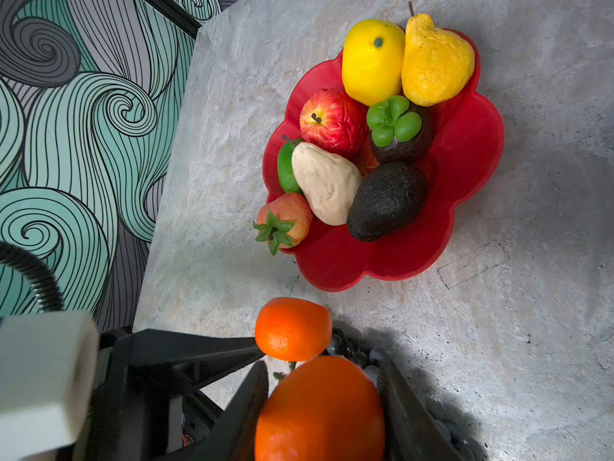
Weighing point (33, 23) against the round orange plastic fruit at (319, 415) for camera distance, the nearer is the round orange plastic fruit at (319, 415).
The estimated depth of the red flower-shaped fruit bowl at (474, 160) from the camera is 19.7 centimetres.
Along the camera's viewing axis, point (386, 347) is 25.4 centimetres out.
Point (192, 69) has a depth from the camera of 65.1 centimetres.
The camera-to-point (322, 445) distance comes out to 7.0 centimetres.
